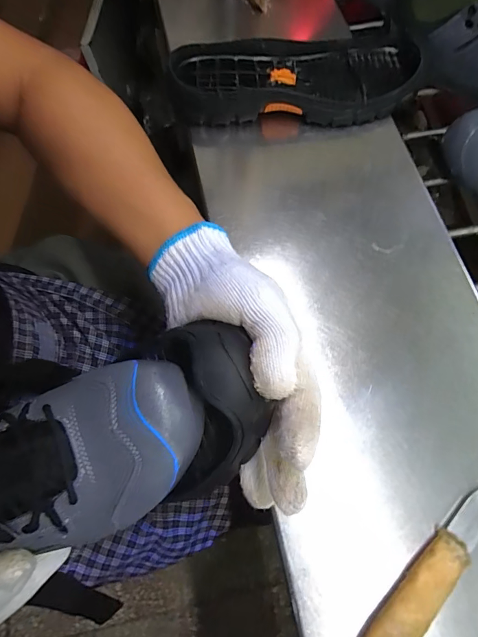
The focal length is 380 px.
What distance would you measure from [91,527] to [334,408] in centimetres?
20.5

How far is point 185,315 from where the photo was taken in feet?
0.868

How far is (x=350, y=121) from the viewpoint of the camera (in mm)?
442

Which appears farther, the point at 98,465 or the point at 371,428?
the point at 371,428

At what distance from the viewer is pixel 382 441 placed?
323 mm

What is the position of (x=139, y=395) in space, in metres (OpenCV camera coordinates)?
(-0.058, 0.045, 0.225)

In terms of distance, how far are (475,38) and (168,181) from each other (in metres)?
0.393

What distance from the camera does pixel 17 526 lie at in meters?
0.220

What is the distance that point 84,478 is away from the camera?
0.230 m

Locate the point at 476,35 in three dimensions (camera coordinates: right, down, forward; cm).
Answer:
(26.2, -31.3, 42.5)

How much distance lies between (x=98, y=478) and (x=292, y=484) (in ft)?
0.378

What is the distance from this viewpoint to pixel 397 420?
32.9 cm

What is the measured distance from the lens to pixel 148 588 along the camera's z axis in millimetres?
900

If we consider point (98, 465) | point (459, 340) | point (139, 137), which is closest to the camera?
point (98, 465)

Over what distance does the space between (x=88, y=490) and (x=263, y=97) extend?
412 millimetres

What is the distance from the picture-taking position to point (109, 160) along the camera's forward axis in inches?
11.73

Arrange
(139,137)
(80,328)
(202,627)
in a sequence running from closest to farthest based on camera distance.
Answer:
(139,137) → (80,328) → (202,627)

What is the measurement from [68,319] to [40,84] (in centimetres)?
23.7

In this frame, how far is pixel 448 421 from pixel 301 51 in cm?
43.9

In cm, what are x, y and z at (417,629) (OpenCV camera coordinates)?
(12.3, 21.4, 26.4)

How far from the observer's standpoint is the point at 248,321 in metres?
0.233

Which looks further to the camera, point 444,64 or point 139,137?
point 444,64

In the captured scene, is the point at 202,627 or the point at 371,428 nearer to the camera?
the point at 371,428
